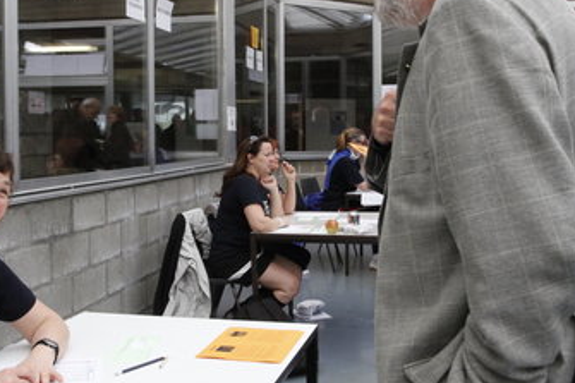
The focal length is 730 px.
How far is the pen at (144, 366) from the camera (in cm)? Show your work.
Edges: (116, 374), (166, 357)
True size across the view ≈ 12.9 cm
Size in the image = sqrt((166 - 116)^2 + (374 - 357)^2) = 53 px
Distance = focal length * true size / size in the image = 730 * 12.9 / 53 = 177.7 cm
